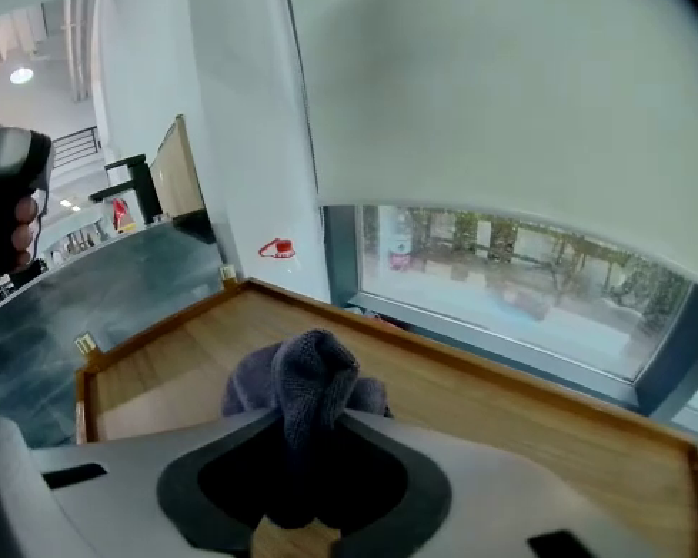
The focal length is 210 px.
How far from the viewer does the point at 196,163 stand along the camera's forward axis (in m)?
0.333

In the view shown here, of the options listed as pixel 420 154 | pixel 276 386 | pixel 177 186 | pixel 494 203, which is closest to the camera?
pixel 276 386

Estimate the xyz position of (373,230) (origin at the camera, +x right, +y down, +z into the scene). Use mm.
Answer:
(81, -161, 716)

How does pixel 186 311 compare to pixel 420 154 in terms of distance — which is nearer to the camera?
pixel 186 311

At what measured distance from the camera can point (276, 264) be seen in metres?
0.410

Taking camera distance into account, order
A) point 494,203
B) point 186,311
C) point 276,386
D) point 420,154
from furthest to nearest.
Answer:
point 420,154 → point 494,203 → point 186,311 → point 276,386

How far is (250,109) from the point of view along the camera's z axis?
326mm

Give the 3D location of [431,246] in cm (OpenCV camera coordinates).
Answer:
(29.4, -11.9, 76.0)

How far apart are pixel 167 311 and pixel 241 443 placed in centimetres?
33.9

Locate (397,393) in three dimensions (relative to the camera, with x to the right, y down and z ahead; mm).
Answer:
(42, 93, 162)

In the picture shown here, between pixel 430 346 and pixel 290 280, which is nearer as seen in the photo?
pixel 430 346

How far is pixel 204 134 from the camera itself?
284 millimetres

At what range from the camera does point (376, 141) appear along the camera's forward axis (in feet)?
1.183

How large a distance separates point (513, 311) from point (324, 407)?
753 mm

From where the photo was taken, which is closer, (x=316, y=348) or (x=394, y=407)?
(x=316, y=348)

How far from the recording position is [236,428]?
0.064 metres

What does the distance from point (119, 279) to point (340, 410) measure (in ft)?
1.155

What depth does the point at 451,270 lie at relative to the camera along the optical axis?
0.729m

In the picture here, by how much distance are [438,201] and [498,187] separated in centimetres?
9.5

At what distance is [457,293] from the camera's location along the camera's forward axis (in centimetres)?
71.8

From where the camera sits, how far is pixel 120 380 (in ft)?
0.456

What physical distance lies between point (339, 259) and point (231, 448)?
1.845 feet

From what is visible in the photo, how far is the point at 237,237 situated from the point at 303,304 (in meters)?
0.209
